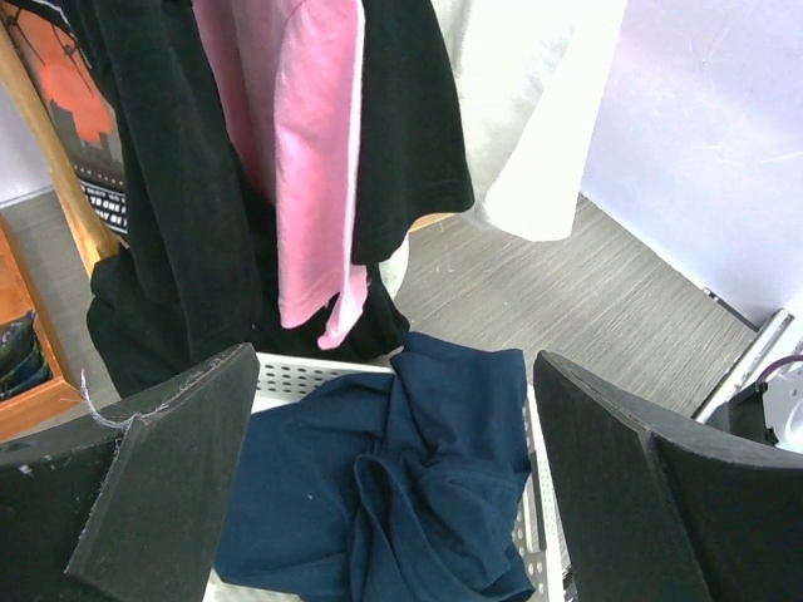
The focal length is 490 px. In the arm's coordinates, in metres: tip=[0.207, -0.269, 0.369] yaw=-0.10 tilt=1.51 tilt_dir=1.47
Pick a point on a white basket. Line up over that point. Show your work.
White basket: at (289, 379)
Going straight down, the gripper lands at: (344, 536)
Gap right in the picture ≈ -0.061 m
Gap up in the picture ≈ 0.141 m
Picture right, in the arm's axes = (cos(yaw), sin(yaw)) = (cos(-0.10), sin(-0.10)) = (0.995, -0.100)
Picture up, in the arm's axes = (-sin(yaw), cos(yaw)) = (0.100, 0.995)
Move = gap right · picture right + gap up · picture up = -0.061 · (0.995, -0.100) + 0.141 · (0.100, 0.995) = (-0.047, 0.146) m
Target = tip + move = (0.207, -0.269) + (-0.047, 0.146) = (0.160, -0.123) m
Length of the move = √((-0.047)² + 0.146²) = 0.153 m
Already lined up (within 0.02 m)? 0.153 ≥ 0.02, so no
